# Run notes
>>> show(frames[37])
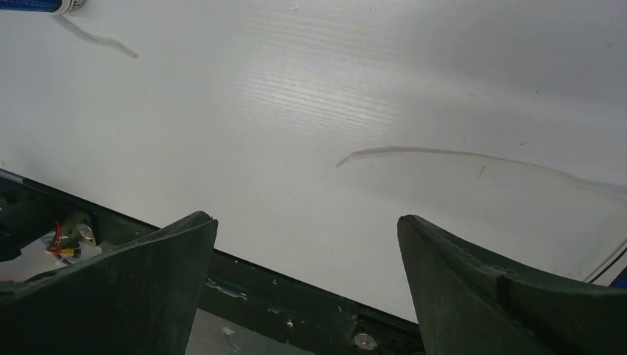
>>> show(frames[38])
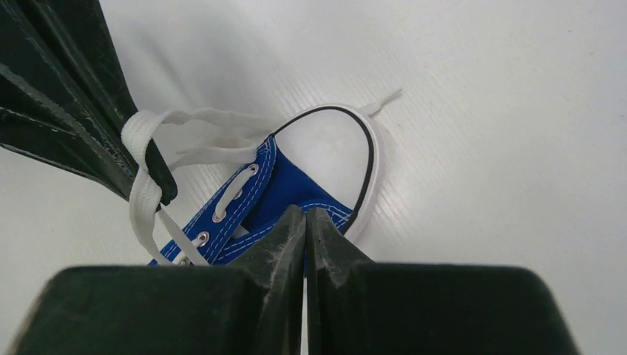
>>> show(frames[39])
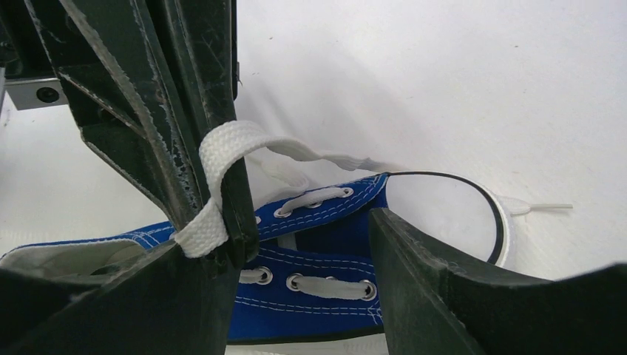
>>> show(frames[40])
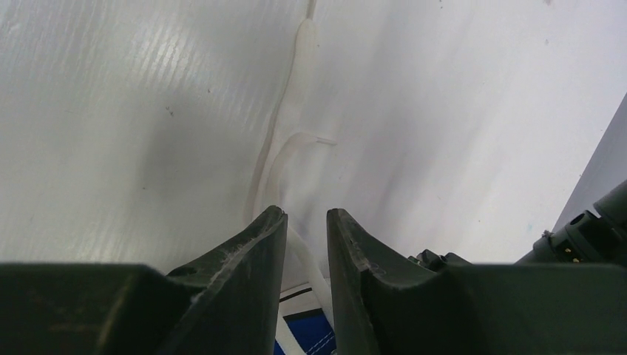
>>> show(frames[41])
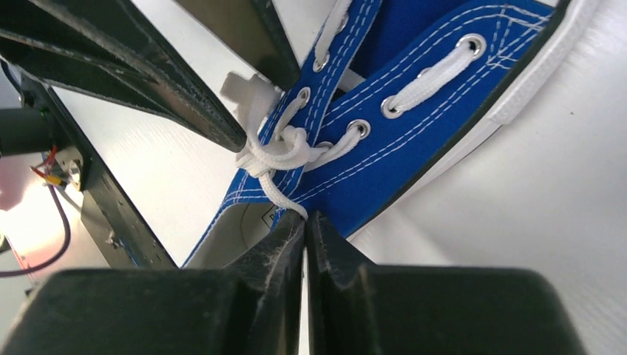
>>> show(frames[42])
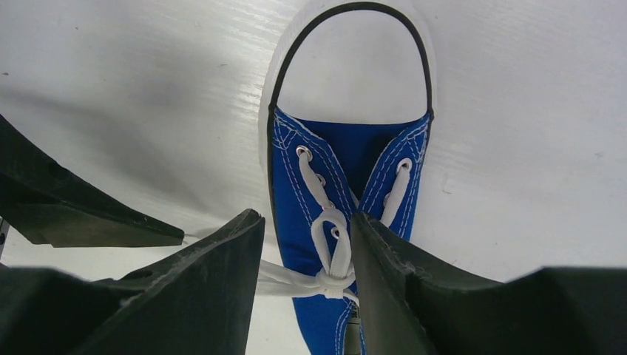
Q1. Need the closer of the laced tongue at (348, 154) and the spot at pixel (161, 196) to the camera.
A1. the laced tongue at (348, 154)

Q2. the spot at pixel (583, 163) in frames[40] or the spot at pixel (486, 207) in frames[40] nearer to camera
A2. the spot at pixel (486, 207) in frames[40]

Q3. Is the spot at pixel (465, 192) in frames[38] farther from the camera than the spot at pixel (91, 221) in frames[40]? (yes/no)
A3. yes

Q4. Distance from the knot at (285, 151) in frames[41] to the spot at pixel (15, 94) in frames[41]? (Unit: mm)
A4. 592mm

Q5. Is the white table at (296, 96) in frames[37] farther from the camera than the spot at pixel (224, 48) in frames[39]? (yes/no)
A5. yes

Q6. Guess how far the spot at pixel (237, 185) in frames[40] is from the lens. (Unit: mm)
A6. 162mm

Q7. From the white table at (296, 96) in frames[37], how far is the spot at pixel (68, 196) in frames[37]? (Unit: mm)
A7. 409mm

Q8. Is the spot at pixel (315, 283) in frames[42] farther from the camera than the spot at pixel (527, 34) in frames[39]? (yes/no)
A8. no

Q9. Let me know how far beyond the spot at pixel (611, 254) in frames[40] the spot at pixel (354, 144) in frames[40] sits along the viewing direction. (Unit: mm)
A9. 97mm

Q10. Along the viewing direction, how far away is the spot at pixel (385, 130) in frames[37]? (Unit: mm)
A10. 283mm

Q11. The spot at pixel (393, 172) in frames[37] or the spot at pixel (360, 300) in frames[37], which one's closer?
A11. the spot at pixel (393, 172) in frames[37]

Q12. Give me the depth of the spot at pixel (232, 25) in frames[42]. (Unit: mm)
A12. 165mm

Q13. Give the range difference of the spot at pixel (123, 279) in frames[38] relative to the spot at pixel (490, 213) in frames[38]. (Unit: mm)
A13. -175mm

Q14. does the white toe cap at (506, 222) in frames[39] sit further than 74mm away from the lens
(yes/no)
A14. yes

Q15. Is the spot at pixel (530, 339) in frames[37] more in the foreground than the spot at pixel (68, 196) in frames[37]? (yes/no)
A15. yes

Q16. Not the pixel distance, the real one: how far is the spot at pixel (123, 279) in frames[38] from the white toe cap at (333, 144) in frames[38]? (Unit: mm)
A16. 205mm

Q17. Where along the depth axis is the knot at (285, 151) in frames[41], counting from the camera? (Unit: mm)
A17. 126mm

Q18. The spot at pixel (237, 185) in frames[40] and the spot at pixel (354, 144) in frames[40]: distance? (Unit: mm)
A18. 75mm

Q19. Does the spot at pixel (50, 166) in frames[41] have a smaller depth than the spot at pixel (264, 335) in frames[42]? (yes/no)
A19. no

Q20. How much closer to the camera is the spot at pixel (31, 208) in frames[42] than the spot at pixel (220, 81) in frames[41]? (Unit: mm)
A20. 103mm

